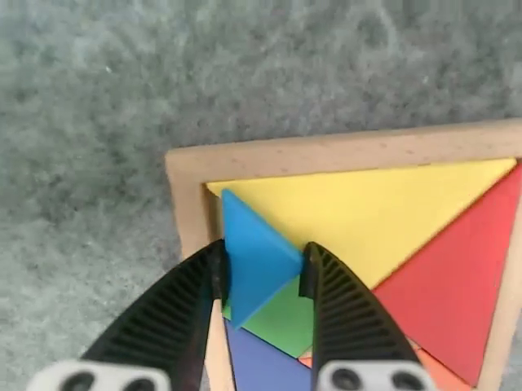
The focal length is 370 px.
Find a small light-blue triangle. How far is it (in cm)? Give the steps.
Location: (249, 232)
Opposite edges: (227, 258), (300, 253)
Apparent size = sqrt((300 - 227)^2 + (258 - 253)^2) = 73 px
True size ≈ 2.3 cm
Distance = focal length * true size / apparent size = 370 * 2.3 / 73 = 11.7 cm
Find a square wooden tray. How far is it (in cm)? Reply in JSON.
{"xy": [186, 196], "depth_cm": 11.9}
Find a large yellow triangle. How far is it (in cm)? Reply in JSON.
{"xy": [367, 208], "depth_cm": 12.0}
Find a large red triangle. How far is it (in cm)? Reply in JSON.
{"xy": [465, 278], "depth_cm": 13.1}
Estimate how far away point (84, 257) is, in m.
0.13
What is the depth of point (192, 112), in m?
0.11
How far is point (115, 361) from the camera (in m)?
0.08
